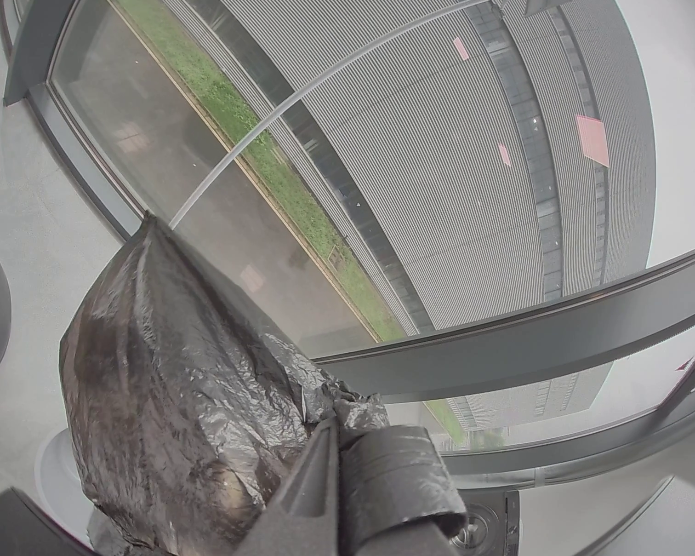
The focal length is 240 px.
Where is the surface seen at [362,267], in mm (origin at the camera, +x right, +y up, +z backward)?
(32, 23, -516)

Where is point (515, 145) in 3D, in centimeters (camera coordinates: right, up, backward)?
(28.8, 23.3, -33.5)

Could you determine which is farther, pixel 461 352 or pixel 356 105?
pixel 461 352

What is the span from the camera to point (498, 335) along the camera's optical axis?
54.6 centimetres

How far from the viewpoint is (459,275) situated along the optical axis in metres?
0.49

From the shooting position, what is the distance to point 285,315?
654 millimetres

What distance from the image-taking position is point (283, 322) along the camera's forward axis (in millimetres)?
674

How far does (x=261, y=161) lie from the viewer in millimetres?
406

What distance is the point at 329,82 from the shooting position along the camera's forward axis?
319 mm

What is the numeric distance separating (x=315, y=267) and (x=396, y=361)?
34.4cm

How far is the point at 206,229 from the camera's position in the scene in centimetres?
52.8

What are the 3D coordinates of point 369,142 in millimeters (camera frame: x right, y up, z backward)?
(37, 225, -370)

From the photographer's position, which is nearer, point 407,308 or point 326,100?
point 326,100

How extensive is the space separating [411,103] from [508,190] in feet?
0.74

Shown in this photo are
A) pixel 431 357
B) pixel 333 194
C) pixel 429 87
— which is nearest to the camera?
pixel 429 87

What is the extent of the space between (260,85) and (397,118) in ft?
0.76

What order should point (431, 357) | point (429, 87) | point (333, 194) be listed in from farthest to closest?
point (431, 357) > point (333, 194) > point (429, 87)

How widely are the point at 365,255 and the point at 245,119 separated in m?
0.35

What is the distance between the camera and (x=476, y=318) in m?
0.55

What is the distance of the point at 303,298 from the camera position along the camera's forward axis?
60.5cm

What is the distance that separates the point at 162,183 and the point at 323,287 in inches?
18.88

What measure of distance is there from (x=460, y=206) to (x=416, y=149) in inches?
5.10

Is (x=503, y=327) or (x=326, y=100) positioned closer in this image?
(x=326, y=100)
